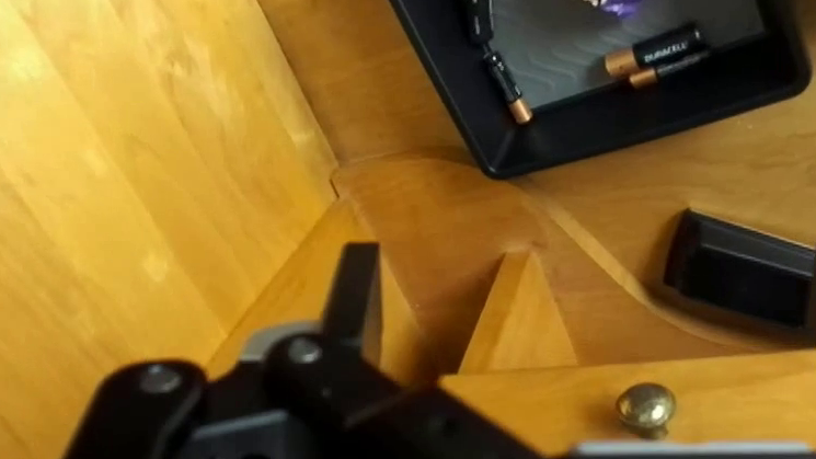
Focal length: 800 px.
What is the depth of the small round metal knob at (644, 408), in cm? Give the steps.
Actual span ≈ 1.9 cm
Edges: (619, 399), (670, 418)
Span in pixels = √((670 − 619)² + (418 − 399)²) = 54 px
Depth = focal length × actual span / span in pixels = 800 × 1.9 / 54 = 28.1 cm
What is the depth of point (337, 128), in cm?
51.2
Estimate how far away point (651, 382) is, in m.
0.295
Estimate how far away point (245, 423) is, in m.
0.110
